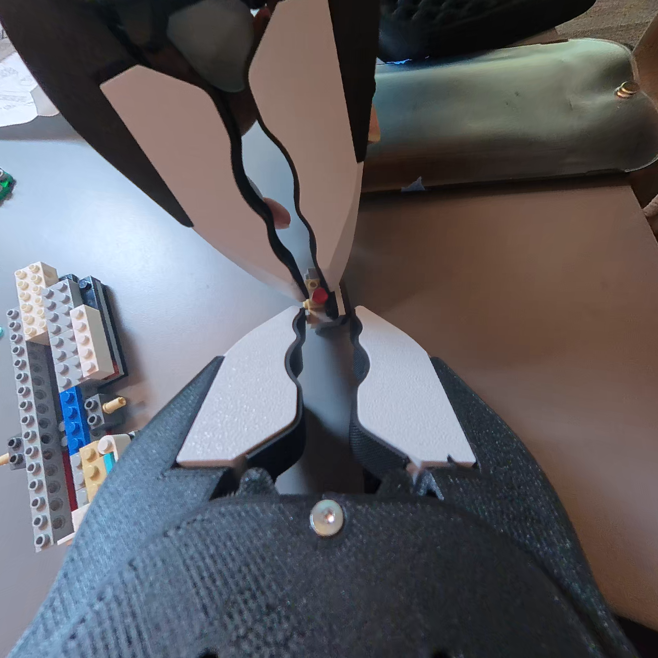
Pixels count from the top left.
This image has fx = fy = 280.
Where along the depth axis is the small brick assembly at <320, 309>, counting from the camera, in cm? Roughly 14 centimetres.
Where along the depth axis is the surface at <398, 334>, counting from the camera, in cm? Roughly 11 centimetres.
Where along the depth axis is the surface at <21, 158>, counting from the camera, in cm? Roughly 21 centimetres.
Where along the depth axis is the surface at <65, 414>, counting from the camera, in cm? Roughly 13 centimetres.
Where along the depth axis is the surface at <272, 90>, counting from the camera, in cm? Roughly 8 centimetres.
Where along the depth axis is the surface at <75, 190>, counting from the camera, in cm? Roughly 20 centimetres.
